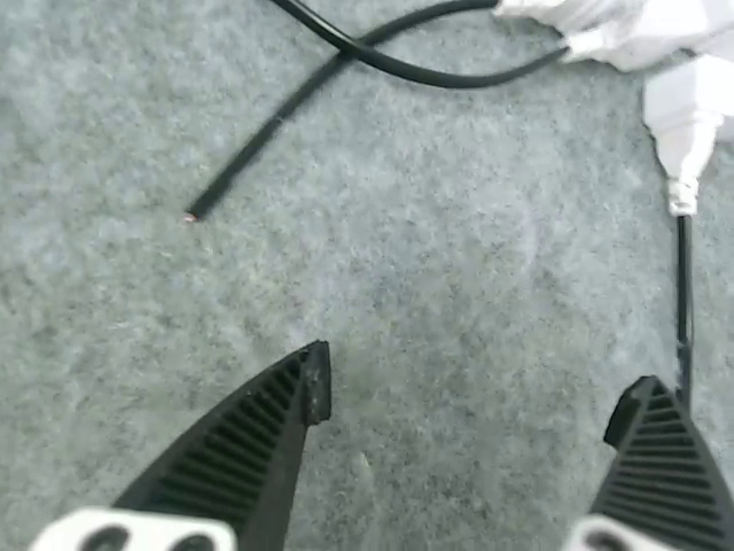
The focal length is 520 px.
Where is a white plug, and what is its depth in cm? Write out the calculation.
Pixel: (689, 100)
Edge pixels: (689, 62), (689, 215)
Size in pixels = 215 - 62 = 153 px
True size ≈ 5.9 cm
Depth = focal length · true size / size in pixels = 520 · 5.9 / 153 = 20.1 cm
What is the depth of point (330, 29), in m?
0.159
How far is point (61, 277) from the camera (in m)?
0.126
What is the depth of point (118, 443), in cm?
12.6
